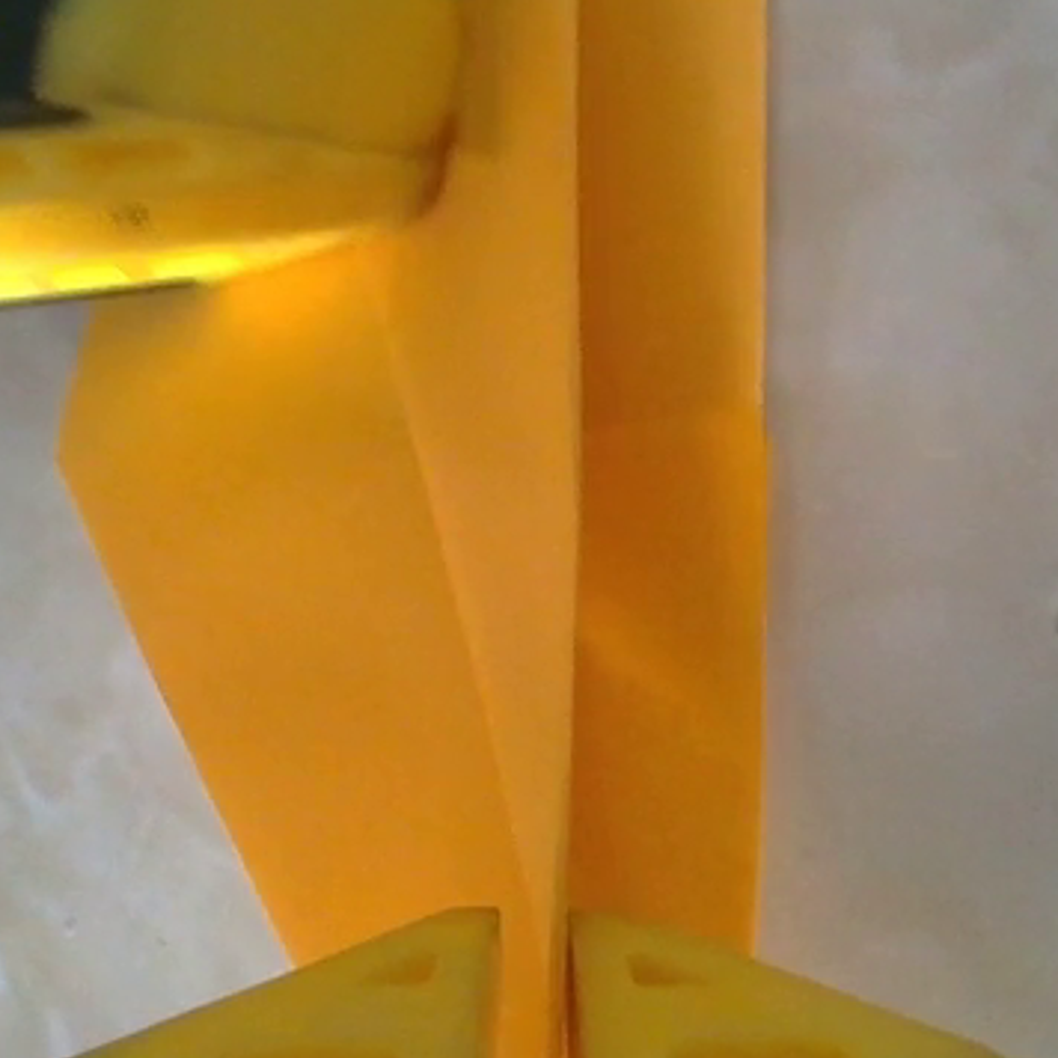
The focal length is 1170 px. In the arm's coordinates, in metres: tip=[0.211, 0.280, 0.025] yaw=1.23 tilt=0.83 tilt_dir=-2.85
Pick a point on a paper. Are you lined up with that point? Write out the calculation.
Paper: at (474, 485)
Spot straight below the gripper: (632, 941)
Error right in the picture ≈ -0.015 m
Error up in the picture ≈ 0.043 m
Picture right, in the arm's axes = (cos(yaw), sin(yaw)) = (cos(1.23), sin(1.23)) = (0.334, 0.942)
Picture up, in the arm's axes = (-sin(yaw), cos(yaw)) = (-0.942, 0.334)
Move = error right * picture right + error up * picture up = -0.015 * (0.334, 0.942) + 0.043 * (-0.942, 0.334) = (-0.046, 0.000) m
Target = tip + move = (0.211, 0.280) + (-0.046, 0.000) = (0.165, 0.280) m
Length of the move = sqrt((-0.046)^2 + 0.000^2) = 0.046 m
Lined up (within 0.02 m)? 0.046 >= 0.02, so no
